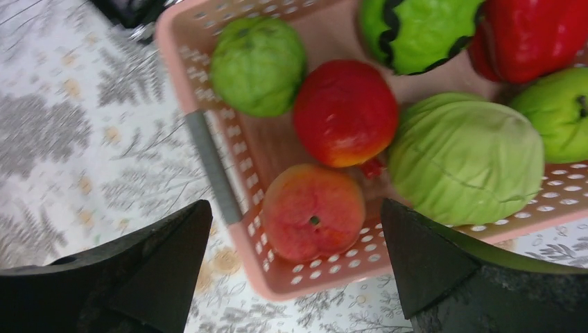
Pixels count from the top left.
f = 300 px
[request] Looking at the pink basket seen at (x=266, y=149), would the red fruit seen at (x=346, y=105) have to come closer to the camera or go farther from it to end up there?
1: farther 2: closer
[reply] 1
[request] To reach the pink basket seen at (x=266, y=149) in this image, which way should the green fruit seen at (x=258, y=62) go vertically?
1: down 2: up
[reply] 1
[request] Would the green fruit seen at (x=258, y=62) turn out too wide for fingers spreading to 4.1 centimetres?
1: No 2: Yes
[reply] 2
